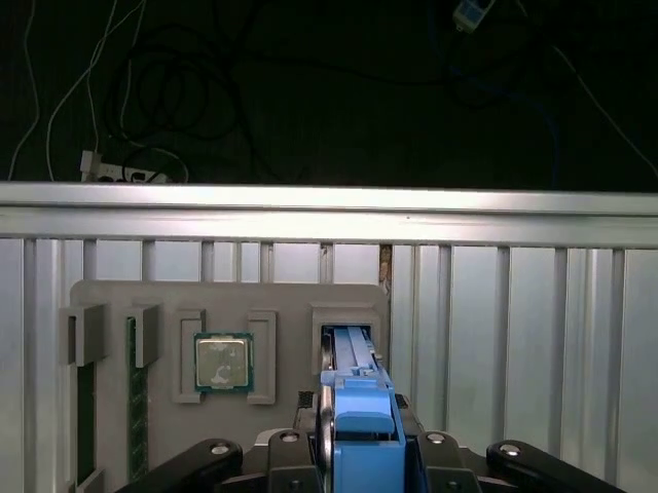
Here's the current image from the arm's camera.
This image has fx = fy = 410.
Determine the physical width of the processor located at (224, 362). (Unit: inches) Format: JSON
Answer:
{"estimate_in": 1.5}
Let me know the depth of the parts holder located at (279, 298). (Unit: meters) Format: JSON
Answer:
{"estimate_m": 0.264}
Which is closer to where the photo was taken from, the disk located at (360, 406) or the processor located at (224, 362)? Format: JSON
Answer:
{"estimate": "disk"}
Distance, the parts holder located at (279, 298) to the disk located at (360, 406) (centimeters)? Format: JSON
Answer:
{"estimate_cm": 14.7}
